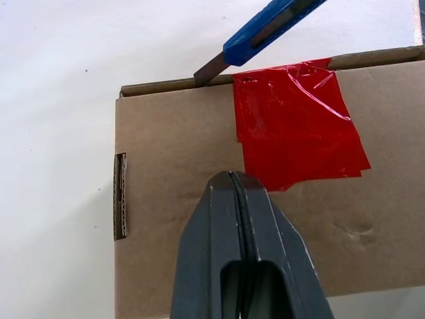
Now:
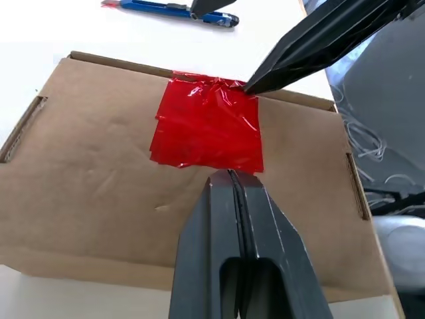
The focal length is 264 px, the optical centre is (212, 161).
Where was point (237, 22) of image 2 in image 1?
out of view
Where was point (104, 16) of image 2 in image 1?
out of view
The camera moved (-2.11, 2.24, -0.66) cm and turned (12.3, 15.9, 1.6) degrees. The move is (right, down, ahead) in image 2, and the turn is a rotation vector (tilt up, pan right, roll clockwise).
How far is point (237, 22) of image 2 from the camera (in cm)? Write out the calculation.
Match in image 1: out of view, so can't triangulate
Depth ≈ 28.5 cm
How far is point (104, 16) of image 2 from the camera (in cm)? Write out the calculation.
Match in image 1: out of view, so can't triangulate
Depth ≈ 26.6 cm
